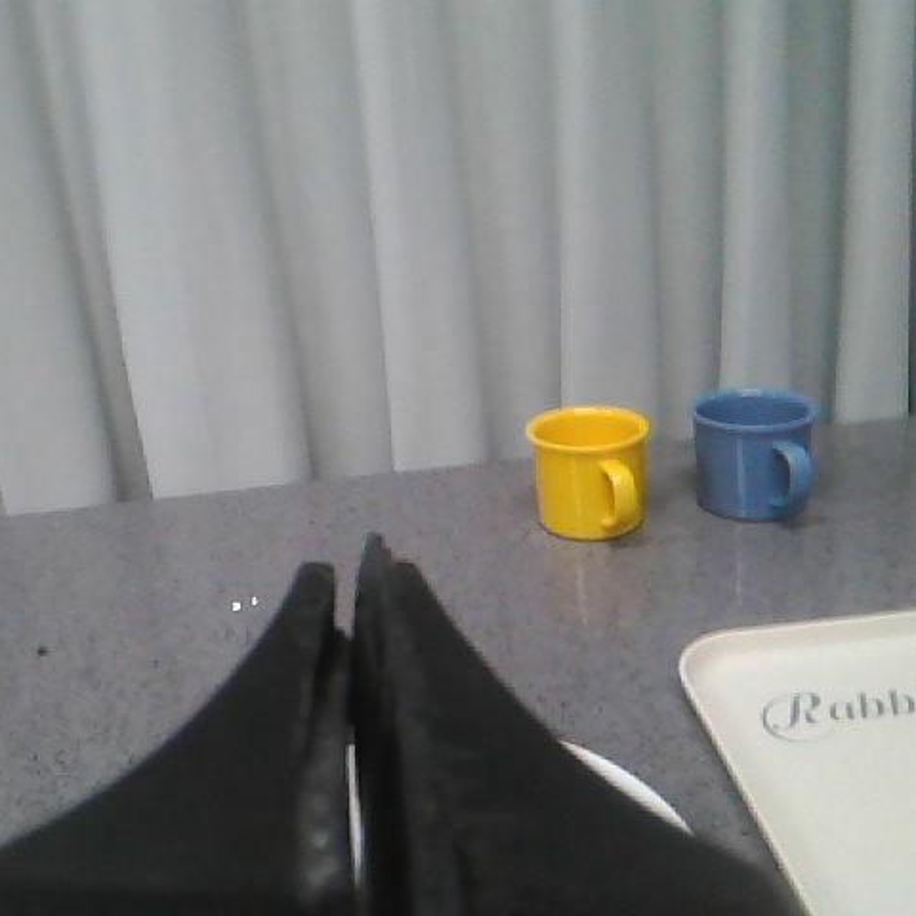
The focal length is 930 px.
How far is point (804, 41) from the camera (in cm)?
65.8
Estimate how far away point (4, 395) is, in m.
0.72
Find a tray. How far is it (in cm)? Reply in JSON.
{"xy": [838, 720], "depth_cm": 41.4}
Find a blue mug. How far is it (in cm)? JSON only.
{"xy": [752, 430], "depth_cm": 57.8}
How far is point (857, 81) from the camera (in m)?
0.66
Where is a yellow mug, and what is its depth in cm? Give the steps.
Position in the image: (586, 447)
Endpoints: (588, 407), (588, 539)
Size in pixels = 539 - 407 = 132 px
True size ≈ 9.2 cm
Depth = focal length * true size / size in pixels = 930 * 9.2 / 132 = 64.8 cm
